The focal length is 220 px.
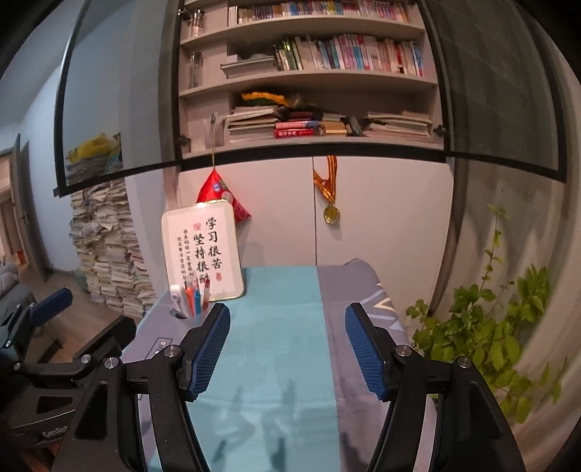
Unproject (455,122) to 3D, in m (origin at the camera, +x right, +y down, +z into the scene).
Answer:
(0.598, -0.449, 0.541)

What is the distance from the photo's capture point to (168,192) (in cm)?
73.5

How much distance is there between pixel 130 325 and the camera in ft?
0.357

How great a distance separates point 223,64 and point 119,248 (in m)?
1.045

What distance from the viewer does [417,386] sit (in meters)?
0.057

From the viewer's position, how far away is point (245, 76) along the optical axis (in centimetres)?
61.2

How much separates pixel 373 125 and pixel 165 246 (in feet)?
2.678

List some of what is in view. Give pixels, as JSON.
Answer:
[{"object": "potted plant", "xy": [483, 326]}]

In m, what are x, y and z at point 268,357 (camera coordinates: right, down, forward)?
(-0.035, 0.189, 0.354)

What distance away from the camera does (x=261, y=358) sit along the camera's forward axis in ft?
1.149

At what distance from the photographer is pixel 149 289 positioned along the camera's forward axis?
104.8 centimetres

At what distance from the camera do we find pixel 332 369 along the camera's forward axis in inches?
12.64

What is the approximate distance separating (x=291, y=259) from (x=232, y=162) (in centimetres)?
42.0

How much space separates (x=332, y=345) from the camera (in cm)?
36.8

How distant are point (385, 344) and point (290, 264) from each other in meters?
0.768

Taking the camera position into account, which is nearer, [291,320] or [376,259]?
[291,320]

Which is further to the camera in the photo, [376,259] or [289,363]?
[376,259]

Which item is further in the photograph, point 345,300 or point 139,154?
point 139,154
